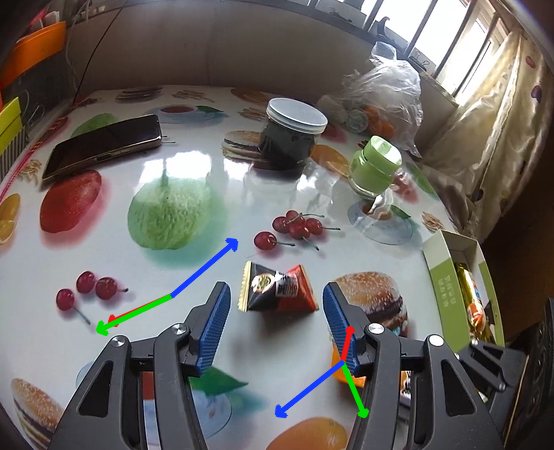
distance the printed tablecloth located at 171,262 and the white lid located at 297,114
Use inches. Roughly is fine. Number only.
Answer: 7
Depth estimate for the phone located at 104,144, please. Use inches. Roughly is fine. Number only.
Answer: 7
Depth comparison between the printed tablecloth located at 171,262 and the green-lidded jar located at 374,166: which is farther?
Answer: green-lidded jar
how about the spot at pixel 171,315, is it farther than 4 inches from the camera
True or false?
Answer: true
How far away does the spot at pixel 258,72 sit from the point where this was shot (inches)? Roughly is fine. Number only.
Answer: 15
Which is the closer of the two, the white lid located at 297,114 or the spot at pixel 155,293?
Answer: spot at pixel 155,293
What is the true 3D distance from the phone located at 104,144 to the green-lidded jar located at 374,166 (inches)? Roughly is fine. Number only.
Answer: 12
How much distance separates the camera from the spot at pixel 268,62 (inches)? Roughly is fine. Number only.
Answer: 14
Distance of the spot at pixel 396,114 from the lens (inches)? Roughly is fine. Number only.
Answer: 13
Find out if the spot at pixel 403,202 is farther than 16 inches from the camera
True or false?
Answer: false
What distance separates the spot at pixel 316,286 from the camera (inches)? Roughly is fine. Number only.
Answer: 6
